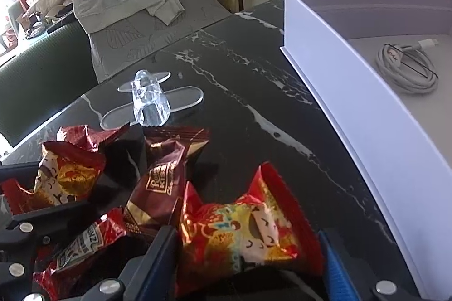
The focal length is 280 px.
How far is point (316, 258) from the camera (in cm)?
10.4
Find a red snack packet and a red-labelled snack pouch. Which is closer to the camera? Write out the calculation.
Red snack packet: pixel (153, 205), depth ≈ 14.2 cm
Red-labelled snack pouch: pixel (264, 228), depth ≈ 10.8 cm
Compare the depths: 10.8 < 14.2
Answer: red-labelled snack pouch
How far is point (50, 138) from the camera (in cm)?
19.3
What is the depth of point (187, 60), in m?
0.23
